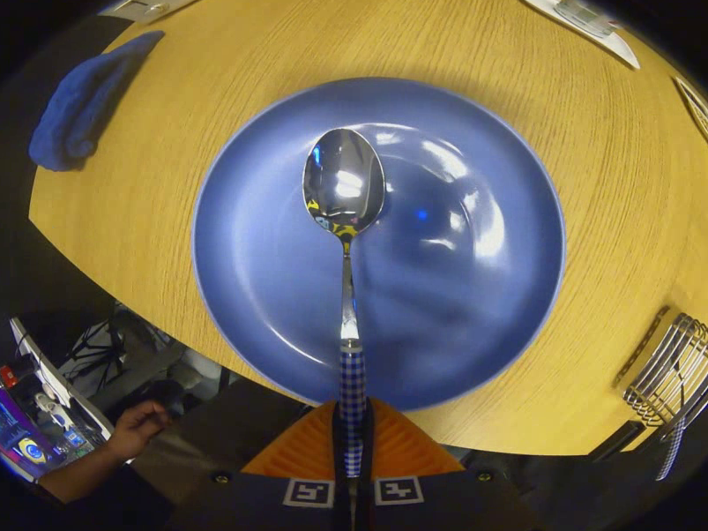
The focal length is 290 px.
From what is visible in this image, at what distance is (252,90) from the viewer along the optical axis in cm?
15.4

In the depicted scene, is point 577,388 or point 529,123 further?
point 577,388

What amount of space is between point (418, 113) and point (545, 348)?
7.29 inches

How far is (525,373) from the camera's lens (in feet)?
0.544

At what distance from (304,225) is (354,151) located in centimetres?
5.5

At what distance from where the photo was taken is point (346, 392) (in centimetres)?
11.1

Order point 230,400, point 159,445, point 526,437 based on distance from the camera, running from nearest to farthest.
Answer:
point 526,437, point 159,445, point 230,400

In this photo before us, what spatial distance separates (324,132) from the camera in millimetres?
139

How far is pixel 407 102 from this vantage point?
0.121 m

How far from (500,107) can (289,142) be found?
0.411 ft

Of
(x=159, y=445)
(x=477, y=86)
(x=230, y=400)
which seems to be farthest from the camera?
(x=230, y=400)

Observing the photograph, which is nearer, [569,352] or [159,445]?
[569,352]

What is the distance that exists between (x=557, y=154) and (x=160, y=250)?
0.291 m

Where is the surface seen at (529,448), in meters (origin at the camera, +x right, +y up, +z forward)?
(0.169, -0.195, 0.182)

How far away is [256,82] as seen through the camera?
15.2cm

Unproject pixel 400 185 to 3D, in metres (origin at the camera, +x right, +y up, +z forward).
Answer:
(0.025, 0.049, 0.148)

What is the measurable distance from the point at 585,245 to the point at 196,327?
0.292 metres

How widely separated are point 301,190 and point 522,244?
0.126m

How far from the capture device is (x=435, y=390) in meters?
0.155

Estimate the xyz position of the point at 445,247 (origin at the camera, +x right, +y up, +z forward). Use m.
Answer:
(0.050, 0.012, 0.152)

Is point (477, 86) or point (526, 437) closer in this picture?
point (477, 86)

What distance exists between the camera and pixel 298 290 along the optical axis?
0.169m

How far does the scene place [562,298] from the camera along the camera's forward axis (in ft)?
0.494
